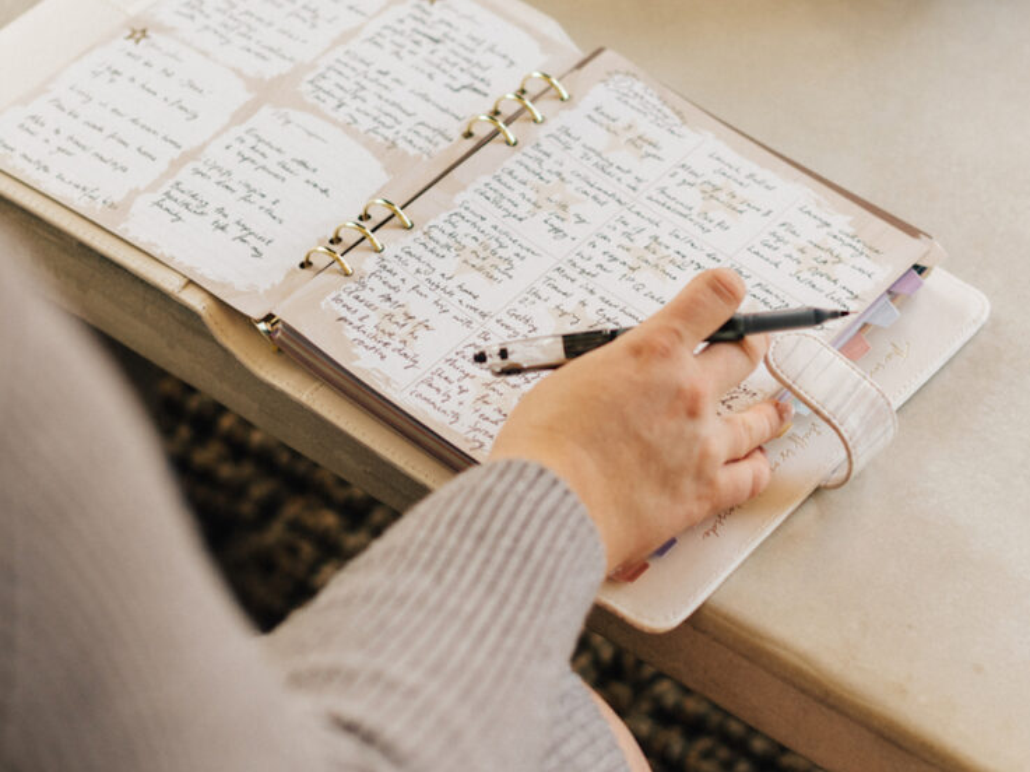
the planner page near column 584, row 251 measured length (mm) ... 243
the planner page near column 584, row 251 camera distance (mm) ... 905
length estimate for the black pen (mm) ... 138
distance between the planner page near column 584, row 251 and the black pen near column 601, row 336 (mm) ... 52
